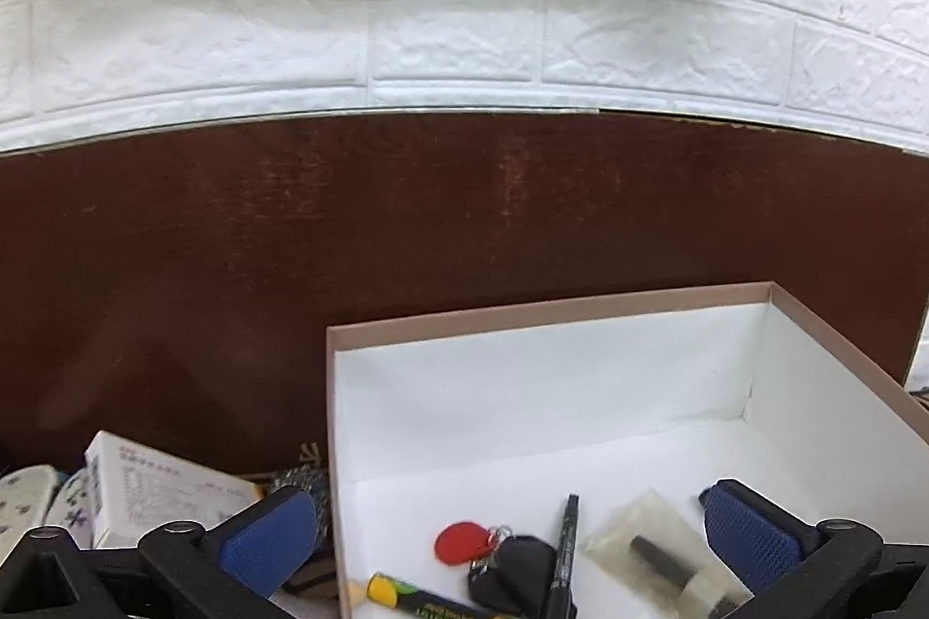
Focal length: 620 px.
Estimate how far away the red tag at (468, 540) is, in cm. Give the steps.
Physical span: about 3.5 cm
Edge pixels: (435, 552), (490, 533)
Span in the image = sqrt((490 - 435)^2 + (552 - 533)^2) = 58 px
Distance from the camera = focal length * physical span / span in the image = 620 * 3.5 / 58 = 37.4 cm
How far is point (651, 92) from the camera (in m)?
0.377
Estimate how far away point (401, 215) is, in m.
0.335
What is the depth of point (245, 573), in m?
0.101
